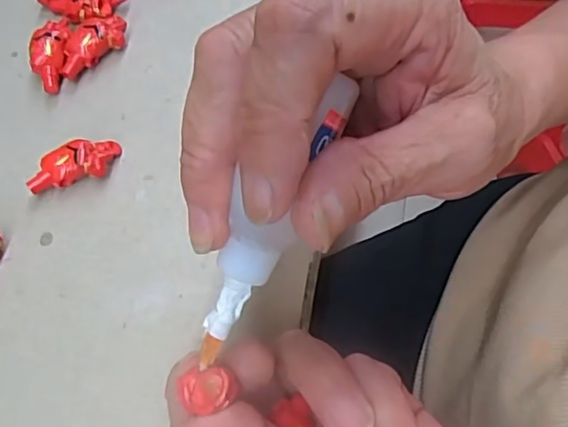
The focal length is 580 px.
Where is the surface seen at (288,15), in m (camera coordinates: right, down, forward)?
(0.001, -0.042, 0.123)

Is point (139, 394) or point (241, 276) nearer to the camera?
point (241, 276)

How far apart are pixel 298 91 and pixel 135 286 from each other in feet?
0.482

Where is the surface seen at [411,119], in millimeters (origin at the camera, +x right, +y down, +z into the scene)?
(34, -25, 156)

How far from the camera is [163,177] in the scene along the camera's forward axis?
0.263 metres

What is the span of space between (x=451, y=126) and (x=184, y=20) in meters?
0.190

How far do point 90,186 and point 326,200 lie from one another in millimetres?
155

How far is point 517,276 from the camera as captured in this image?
0.289 m

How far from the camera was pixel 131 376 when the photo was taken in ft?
0.752

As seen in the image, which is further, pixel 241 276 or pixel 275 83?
pixel 241 276

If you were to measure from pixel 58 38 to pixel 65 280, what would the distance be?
4.68 inches

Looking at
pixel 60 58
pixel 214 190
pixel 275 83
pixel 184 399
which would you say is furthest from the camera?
pixel 60 58

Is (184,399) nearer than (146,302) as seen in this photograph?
Yes

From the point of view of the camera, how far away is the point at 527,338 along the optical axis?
0.875 ft

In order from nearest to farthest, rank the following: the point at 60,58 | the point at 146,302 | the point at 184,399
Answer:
the point at 184,399 → the point at 146,302 → the point at 60,58

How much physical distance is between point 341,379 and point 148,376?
0.084 meters

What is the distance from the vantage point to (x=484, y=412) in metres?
0.268

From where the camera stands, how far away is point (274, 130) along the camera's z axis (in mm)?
128

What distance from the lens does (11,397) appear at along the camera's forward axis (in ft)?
0.737

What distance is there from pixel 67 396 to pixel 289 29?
0.175 m

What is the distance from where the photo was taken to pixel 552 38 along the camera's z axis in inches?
9.10

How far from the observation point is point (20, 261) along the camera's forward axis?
246 mm

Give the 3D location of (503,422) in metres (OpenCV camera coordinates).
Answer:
(0.095, 0.090, 0.256)
